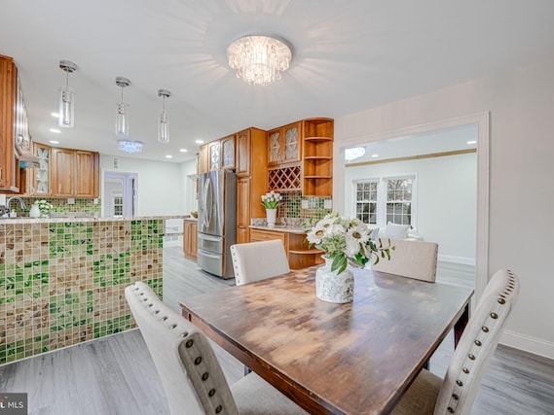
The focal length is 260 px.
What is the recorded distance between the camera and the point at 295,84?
2579 mm

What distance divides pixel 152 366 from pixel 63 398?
0.51 m

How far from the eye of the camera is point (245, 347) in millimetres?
886

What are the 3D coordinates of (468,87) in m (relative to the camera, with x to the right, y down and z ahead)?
(1.79, -1.12, 2.51)

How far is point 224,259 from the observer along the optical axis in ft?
13.7

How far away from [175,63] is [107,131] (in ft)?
9.49

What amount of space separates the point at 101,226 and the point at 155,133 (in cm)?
262

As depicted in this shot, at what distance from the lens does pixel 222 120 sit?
367 cm

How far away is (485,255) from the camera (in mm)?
2428

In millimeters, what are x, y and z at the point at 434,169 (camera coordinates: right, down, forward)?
(3543, -854, 6028)

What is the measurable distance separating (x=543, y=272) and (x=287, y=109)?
2.89 meters

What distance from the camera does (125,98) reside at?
2.93 meters

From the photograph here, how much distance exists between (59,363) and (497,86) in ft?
13.8

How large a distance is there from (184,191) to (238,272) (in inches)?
247

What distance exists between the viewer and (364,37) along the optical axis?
1851 millimetres

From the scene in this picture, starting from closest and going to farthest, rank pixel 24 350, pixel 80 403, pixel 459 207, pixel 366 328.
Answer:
pixel 366 328
pixel 80 403
pixel 24 350
pixel 459 207

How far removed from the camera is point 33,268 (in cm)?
198

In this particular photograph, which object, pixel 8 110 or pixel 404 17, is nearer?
pixel 404 17

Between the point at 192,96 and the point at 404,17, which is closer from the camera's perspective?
the point at 404,17

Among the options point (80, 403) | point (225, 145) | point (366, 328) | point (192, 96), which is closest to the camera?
point (366, 328)

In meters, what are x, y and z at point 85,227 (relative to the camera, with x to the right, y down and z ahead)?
(-1.62, 0.17, 2.19)

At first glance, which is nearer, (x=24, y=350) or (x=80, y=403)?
(x=80, y=403)

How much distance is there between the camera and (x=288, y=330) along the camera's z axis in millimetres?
999
